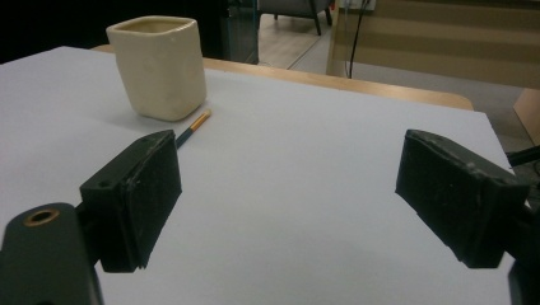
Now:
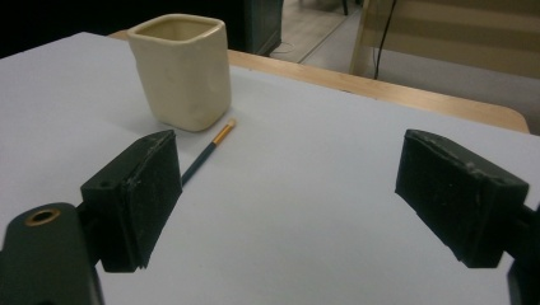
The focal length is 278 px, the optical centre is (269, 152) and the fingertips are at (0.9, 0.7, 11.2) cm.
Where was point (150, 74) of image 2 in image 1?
[129, 66]
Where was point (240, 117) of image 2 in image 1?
[215, 108]
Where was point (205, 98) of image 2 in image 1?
[181, 87]
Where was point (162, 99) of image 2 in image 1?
[141, 90]
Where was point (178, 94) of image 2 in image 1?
[156, 84]
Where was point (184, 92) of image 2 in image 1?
[160, 81]
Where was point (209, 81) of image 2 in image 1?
[184, 72]
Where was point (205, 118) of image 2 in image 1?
[182, 108]
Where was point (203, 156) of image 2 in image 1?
[180, 141]
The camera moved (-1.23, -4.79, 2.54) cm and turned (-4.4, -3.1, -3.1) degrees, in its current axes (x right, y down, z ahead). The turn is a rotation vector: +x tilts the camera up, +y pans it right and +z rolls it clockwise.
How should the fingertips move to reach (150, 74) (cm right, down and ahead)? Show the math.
Same point in image 1: (129, 66)
Lens distortion: small
Corrected for the turn = (129, 66) rotated by (4.4, 3.1, 3.1) degrees = (149, 37)
Disparity in y = 37 - 74 = -37 px
Pixels from centre = 37 - 152 = -115 px
Depth = (focal length * move down - pixels from centre * move ahead) / disparity = (278 * (-4.79) - (-115) * 2.54) / (-37) = (-1331.62 - (-292.1)) / (-37) = -1039.52 / (-37) = 28.1 cm
Right of the camera = (x - centre x) * depth / focal length = (150 - 269) * 28.1 / 278 = -12.0 cm
Down from the camera = (y - centre y) * depth / focal length = (74 - 152) * 28.1 / 278 = -7.9 cm
Offset = (right, down, depth) - fingertips = (-12.0, -7.9, 28.1) - (0.9, 0.7, 11.2) = (-12.9, -8.6, 16.9) cm
Would closing now pinch that exact spot? no
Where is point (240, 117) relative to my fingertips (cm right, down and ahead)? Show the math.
Same point in image 1: (215, 108)
Lens distortion: small
Corrected for the turn = (215, 108) rotated by (4.4, 3.1, 3.1) degrees = (233, 84)
Disparity in y = 84 - 117 = -33 px
Pixels from centre = 84 - 152 = -68 px
Depth = (focal length * move down - pixels from centre * move ahead) / disparity = (278 * (-4.79) - (-68) * 2.54) / (-33) = (-1331.62 - (-172.72)) / (-33) = -1158.9 / (-33) = 35.1 cm
Right of the camera = (x - centre x) * depth / focal length = (240 - 269) * 35.1 / 278 = -3.7 cm
Down from the camera = (y - centre y) * depth / focal length = (117 - 152) * 35.1 / 278 = -4.4 cm
Offset = (right, down, depth) - fingertips = (-3.7, -4.4, 35.1) - (0.9, 0.7, 11.2) = (-4.6, -5.1, 23.9) cm
Would closing now pinch that exact spot? no
